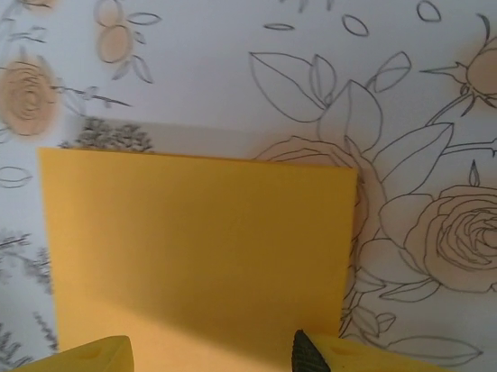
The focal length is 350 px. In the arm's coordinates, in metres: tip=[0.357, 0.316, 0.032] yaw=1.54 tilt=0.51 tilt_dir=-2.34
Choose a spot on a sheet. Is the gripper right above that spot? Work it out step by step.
Sheet: at (200, 253)
Spot straight below the gripper: (232, 328)
Offset right in the picture ≈ -0.010 m
Offset up in the picture ≈ 0.023 m
Picture right, in the arm's axes = (cos(yaw), sin(yaw)) = (cos(1.54), sin(1.54)) = (0.031, 1.000)
Picture up, in the arm's axes = (-sin(yaw), cos(yaw)) = (-1.000, 0.031)
Move = offset right × picture right + offset up × picture up = -0.010 × (0.031, 1.000) + 0.023 × (-1.000, 0.031) = (-0.023, -0.009) m
Goal = tip + move = (0.357, 0.316) + (-0.023, -0.009) = (0.334, 0.307) m
Length of the move = √((-0.023)² + (-0.009)²) = 0.025 m
Lined up (within 0.02 m)? 0.025 ≥ 0.02, so no
